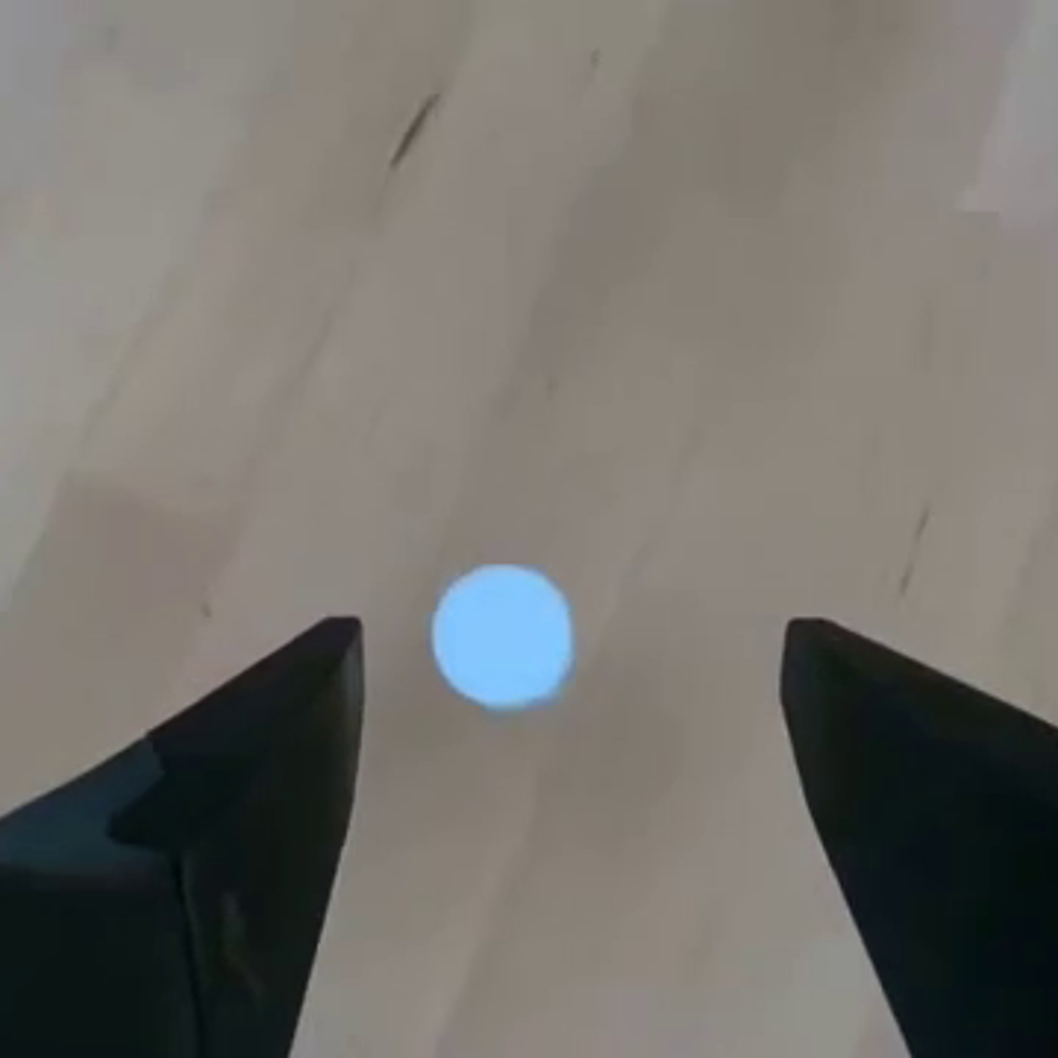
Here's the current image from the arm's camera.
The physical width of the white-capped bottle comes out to 2.6 centimeters.
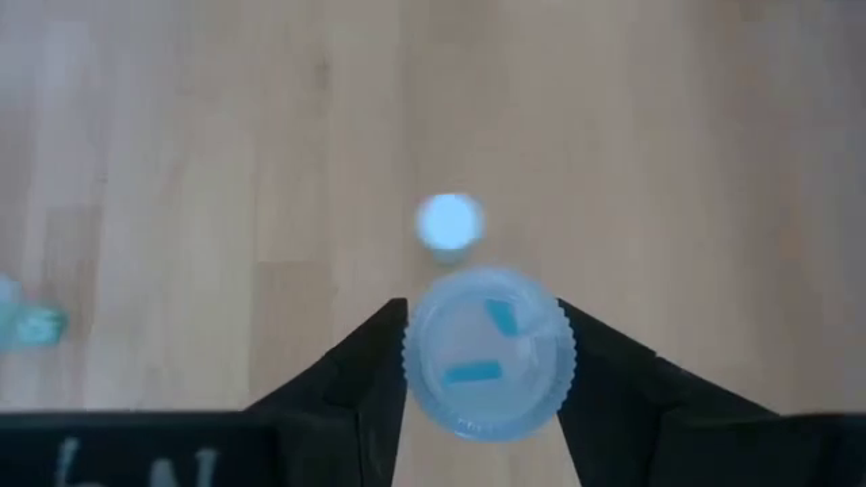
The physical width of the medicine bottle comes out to 3.2 centimeters.
